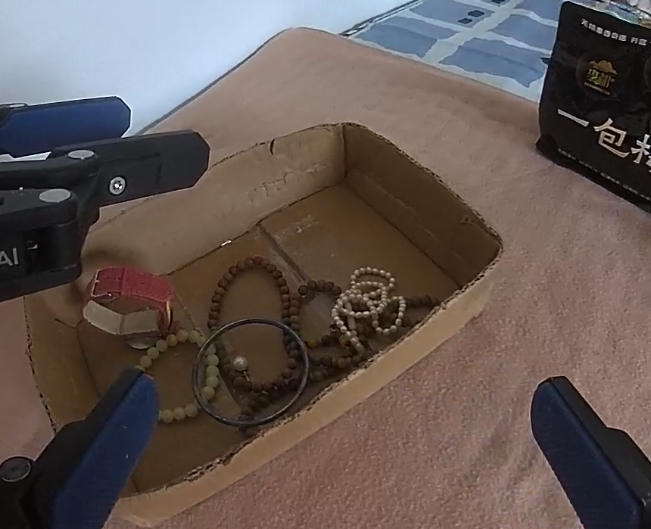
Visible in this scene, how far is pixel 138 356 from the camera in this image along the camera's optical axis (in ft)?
0.92

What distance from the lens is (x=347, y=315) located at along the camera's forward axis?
0.28m

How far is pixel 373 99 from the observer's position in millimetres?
464

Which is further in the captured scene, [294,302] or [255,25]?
[255,25]

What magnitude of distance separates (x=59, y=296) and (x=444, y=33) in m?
0.60

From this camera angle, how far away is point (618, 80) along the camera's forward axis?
0.989 feet

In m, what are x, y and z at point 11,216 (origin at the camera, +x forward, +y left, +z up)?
(0.074, 0.060, 0.008)

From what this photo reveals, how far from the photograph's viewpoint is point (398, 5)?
717mm

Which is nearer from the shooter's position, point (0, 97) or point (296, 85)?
point (0, 97)

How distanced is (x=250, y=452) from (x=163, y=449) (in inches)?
3.01

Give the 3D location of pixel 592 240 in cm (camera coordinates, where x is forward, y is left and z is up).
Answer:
(32.6, -21.1, 1.7)

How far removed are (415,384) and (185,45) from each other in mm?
420

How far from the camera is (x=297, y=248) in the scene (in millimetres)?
331

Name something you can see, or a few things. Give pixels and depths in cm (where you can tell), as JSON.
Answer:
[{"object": "shallow cardboard box", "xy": [413, 169], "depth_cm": 29.9}, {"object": "red-strapped watch", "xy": [129, 294], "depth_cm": 24.7}, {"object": "long brown bead string", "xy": [262, 271]}, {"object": "dark bangle", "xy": [197, 373]}, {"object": "white pearl bracelet", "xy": [368, 301]}]

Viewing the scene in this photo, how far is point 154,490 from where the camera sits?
17.3 centimetres

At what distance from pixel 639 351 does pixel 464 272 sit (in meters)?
0.14

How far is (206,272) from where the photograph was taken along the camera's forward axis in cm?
32.8

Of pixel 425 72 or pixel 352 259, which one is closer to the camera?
pixel 352 259
